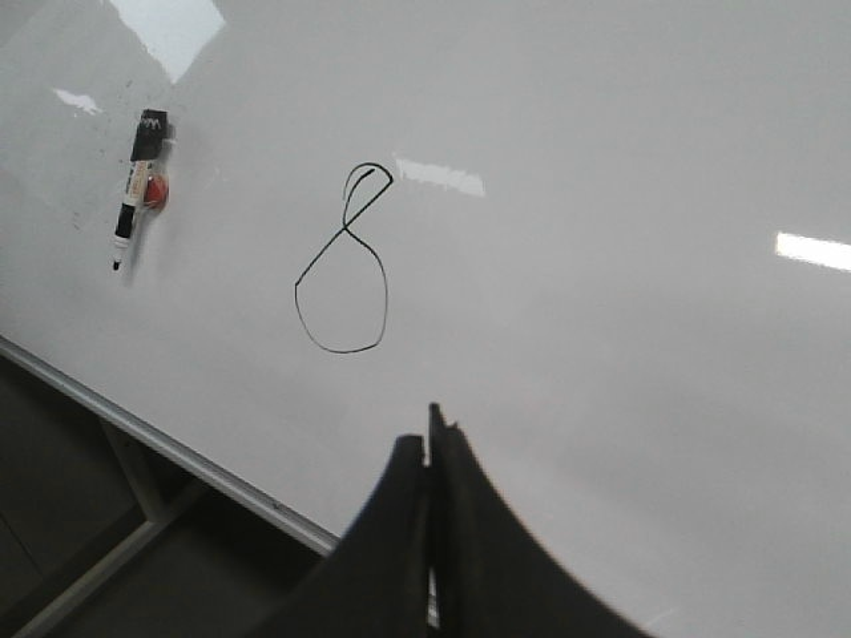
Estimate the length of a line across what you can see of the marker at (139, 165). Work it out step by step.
Physical size: about 12.1 cm
Opposite edges: (114, 242), (158, 111)
Size in the image = sqrt((158 - 114)^2 + (242 - 111)^2) = 138 px
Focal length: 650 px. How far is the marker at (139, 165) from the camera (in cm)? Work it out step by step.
Depth = focal length * physical size / size in the image = 650 * 12.1 / 138 = 57.0 cm
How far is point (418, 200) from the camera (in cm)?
43.6
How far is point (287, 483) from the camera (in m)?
0.49
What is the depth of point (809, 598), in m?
0.31
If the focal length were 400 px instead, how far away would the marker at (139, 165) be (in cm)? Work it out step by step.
Depth = focal length * physical size / size in the image = 400 * 12.1 / 138 = 35.1 cm
